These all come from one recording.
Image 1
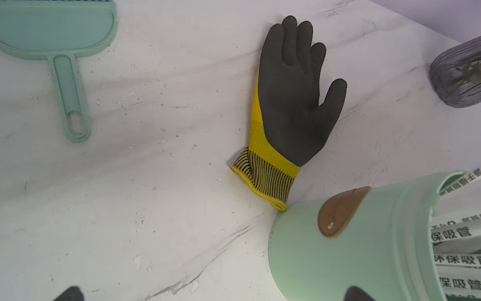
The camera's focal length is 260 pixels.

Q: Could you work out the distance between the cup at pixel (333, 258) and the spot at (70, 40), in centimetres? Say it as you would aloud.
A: Twenty-nine centimetres.
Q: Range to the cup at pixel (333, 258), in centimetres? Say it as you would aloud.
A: Twenty-one centimetres.
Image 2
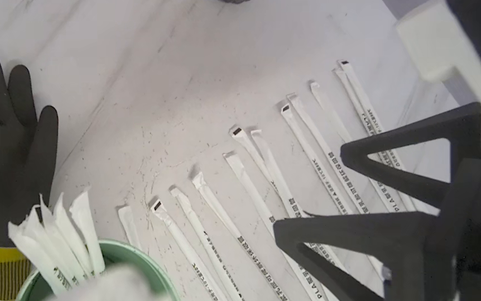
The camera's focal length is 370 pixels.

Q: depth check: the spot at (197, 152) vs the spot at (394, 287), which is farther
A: The spot at (197, 152).
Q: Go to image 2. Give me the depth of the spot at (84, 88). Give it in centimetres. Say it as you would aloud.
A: Forty centimetres.
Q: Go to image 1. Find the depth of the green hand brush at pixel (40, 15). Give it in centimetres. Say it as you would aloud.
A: Twenty-three centimetres.
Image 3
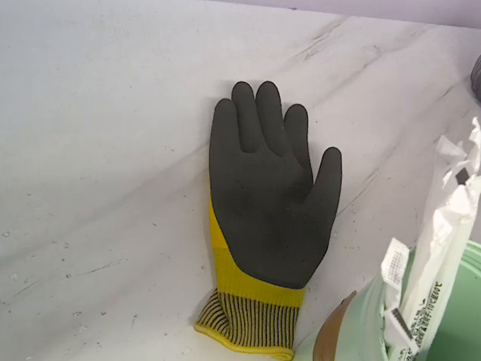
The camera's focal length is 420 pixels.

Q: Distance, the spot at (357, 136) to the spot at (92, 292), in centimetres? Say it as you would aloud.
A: Twenty-nine centimetres.
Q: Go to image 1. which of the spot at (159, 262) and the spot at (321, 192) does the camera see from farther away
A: The spot at (321, 192).
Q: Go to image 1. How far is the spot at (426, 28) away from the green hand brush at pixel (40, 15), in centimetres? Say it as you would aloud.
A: Sixty-seven centimetres.
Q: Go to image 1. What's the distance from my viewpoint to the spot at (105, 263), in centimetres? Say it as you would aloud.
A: Twenty centimetres.
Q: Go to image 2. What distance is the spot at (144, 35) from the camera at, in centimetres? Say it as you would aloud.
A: Forty-five centimetres.
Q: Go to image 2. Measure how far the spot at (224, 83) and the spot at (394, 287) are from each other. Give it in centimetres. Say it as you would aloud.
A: Thirty-four centimetres.
